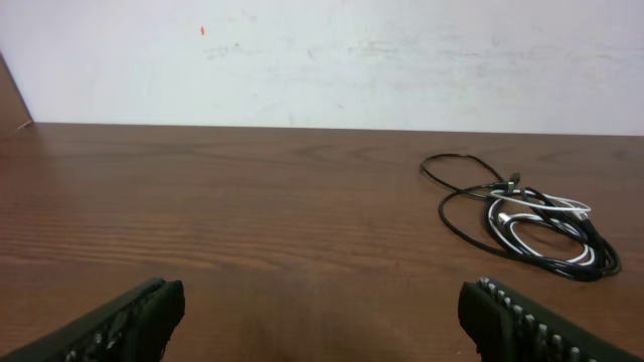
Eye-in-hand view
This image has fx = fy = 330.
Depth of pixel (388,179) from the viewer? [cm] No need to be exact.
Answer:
46 centimeters
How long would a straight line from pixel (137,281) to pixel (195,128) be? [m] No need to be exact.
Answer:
0.36 meters
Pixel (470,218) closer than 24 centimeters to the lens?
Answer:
nope
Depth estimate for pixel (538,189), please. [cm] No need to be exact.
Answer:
45 centimeters
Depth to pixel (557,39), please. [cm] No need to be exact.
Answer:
53 centimeters
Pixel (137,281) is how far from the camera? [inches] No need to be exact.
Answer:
12 inches
